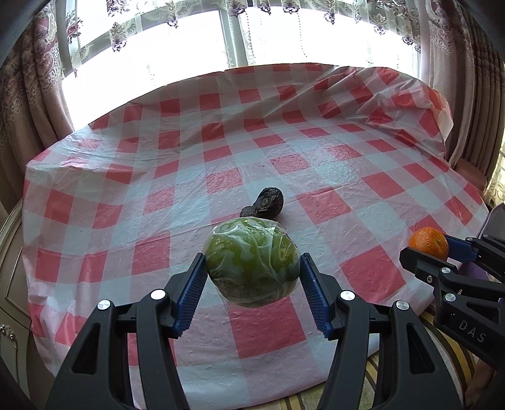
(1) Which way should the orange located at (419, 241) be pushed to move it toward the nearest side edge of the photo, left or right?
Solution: right
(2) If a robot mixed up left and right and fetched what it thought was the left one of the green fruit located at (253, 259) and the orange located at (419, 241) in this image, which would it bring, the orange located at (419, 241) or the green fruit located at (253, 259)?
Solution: the orange
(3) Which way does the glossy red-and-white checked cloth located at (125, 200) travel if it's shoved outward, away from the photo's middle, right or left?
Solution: left
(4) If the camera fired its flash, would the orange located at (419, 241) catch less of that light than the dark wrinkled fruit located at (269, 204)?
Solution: no
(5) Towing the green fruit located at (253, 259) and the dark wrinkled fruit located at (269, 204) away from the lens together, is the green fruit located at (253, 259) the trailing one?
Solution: yes
